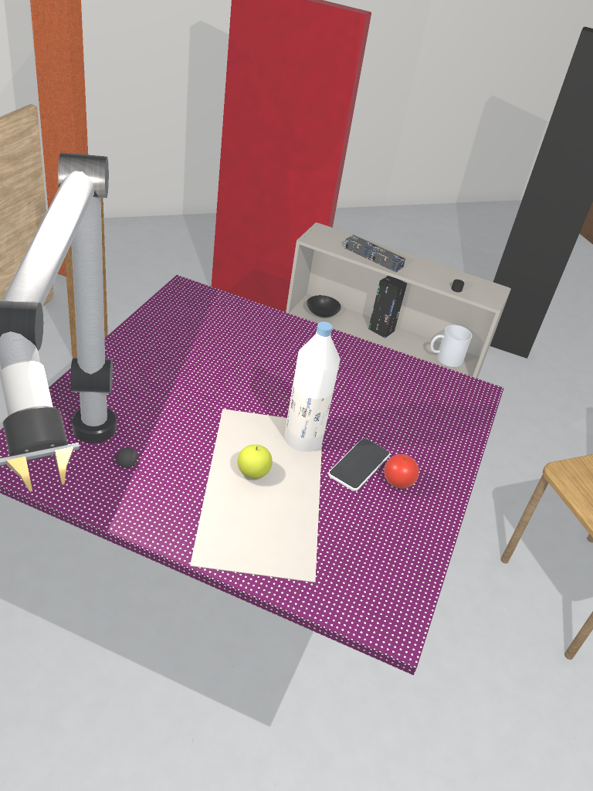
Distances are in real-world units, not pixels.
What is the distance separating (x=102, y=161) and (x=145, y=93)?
8.990ft

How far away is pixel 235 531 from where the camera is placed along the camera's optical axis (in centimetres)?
146.5

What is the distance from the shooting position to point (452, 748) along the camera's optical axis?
207.5 cm

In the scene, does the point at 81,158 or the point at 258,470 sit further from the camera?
the point at 258,470

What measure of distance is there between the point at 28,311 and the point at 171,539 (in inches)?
21.99

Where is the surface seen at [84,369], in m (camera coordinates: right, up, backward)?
(-0.424, 0.052, -1.492)

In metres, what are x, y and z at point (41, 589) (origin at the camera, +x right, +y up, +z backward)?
(-0.781, -0.592, -2.283)

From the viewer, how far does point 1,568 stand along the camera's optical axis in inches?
91.26

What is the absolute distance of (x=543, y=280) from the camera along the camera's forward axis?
3.34 metres

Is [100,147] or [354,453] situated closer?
[354,453]

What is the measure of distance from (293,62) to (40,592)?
6.959ft

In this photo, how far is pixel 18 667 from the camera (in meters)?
2.09

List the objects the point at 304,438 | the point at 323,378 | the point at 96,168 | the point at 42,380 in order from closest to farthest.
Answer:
1. the point at 42,380
2. the point at 96,168
3. the point at 323,378
4. the point at 304,438

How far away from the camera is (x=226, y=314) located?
2.03 m

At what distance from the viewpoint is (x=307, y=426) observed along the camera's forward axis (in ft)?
5.29

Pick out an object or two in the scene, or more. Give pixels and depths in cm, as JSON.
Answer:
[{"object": "bottle", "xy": [312, 391], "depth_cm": 155.0}, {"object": "phone", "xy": [359, 464], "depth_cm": 164.5}]

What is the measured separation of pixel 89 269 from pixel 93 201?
129 mm

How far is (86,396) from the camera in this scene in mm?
1534
